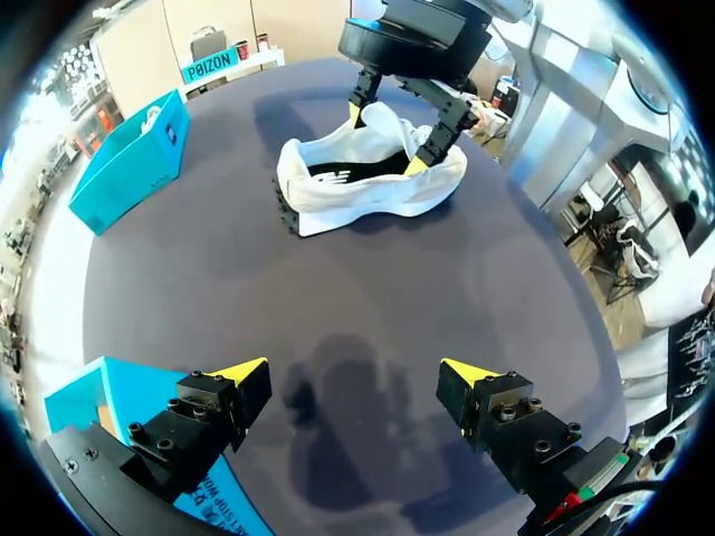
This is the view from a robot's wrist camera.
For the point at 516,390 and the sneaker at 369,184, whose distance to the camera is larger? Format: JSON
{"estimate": "sneaker at 369,184"}
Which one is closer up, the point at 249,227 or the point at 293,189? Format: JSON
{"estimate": "point at 293,189"}
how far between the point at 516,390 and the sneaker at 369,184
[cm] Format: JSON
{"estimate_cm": 25.1}
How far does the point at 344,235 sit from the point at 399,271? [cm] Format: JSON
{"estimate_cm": 8.7}
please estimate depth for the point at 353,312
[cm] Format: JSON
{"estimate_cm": 26.8}
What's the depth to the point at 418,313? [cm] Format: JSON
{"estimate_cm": 26.9}
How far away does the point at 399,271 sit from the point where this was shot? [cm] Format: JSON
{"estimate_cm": 29.1}
